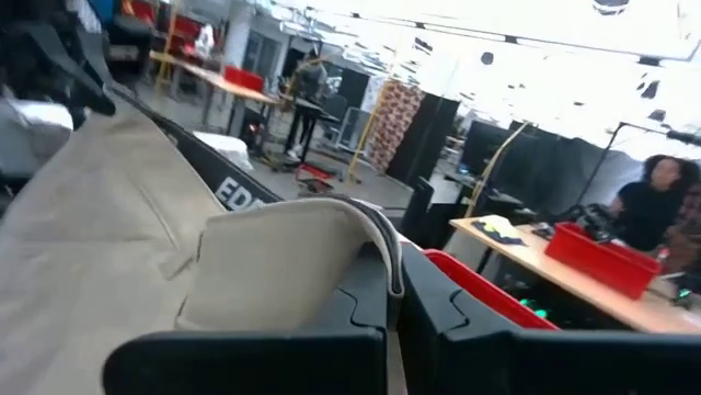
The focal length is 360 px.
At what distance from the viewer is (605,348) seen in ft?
0.113

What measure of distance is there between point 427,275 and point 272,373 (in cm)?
5.1

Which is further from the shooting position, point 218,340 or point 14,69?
point 14,69

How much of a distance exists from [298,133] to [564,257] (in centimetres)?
299.1

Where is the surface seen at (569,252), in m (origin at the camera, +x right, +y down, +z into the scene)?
(1.245, 0.314, 2.028)

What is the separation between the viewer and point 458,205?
246.5 centimetres

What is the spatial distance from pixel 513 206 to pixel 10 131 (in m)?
2.500

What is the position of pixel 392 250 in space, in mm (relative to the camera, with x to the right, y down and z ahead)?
(10, 14, 94)

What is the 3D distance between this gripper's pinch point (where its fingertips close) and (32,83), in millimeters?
359

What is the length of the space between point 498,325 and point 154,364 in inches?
1.99

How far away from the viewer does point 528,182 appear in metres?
2.566

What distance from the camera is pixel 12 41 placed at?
278 mm

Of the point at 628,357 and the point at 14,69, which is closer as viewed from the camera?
the point at 628,357

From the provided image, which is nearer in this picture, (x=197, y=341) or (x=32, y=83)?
(x=197, y=341)

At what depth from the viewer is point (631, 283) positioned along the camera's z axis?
1.878 m

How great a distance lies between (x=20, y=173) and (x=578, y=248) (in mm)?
2402

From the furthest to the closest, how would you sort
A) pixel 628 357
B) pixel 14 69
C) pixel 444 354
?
pixel 14 69 → pixel 444 354 → pixel 628 357

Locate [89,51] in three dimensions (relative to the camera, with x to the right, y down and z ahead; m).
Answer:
(-0.225, -0.125, 0.296)

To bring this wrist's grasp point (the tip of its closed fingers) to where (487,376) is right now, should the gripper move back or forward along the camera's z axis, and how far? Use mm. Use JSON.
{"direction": "back", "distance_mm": 66}

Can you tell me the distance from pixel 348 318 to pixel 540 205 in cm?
285.8

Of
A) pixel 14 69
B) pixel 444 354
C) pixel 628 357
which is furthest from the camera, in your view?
pixel 14 69

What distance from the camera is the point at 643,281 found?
185.0cm

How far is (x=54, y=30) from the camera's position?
0.287 meters

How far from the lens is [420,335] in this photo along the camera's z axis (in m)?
0.071

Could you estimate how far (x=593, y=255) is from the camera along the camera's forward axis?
1.967 m

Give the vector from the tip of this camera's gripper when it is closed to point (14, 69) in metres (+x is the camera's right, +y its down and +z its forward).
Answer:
(-0.293, -0.126, 0.182)

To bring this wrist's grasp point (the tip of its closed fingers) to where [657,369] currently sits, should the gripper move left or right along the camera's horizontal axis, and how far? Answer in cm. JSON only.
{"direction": "right", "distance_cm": 1.9}
